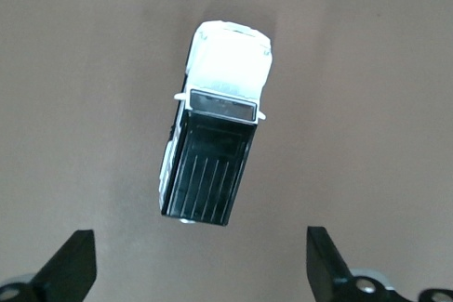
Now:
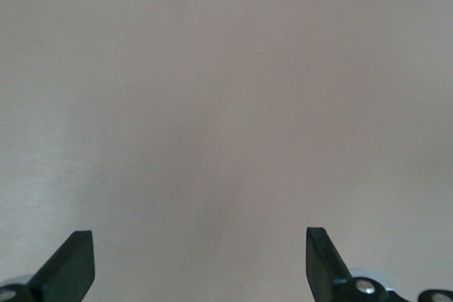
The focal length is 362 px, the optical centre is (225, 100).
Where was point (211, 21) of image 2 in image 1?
hidden
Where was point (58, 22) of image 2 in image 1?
[4, 219]
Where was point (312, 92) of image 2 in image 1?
hidden
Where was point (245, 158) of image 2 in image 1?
out of view
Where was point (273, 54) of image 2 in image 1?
[278, 219]
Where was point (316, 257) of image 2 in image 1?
on the gripper
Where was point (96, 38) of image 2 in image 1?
[51, 230]
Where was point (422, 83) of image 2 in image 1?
out of view
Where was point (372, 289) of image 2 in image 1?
on the gripper
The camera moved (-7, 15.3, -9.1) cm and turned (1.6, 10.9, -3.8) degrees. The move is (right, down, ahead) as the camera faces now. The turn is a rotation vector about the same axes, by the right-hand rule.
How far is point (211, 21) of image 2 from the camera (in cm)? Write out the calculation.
In image 1: hidden, so can't triangulate
Depth ≈ 35.4 cm
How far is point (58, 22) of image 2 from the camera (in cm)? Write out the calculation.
In image 1: (4, 219)
Lens distortion: small
With the camera's turn undone = (4, 219) rotated by (-1.6, -10.9, 3.8) degrees = (-117, 230)
Disparity in y = 230 − 22 = 208 px
Pixels from centre = 230 − 100 = 130 px
Depth = (focal length × move down − pixels from centre × move ahead) ÷ disparity = (362 × 15.3 − 130 × (-9.1)) ÷ 208 = (5538.6 − (-1183)) ÷ 208 = 6721.6 ÷ 208 = 32.3 cm
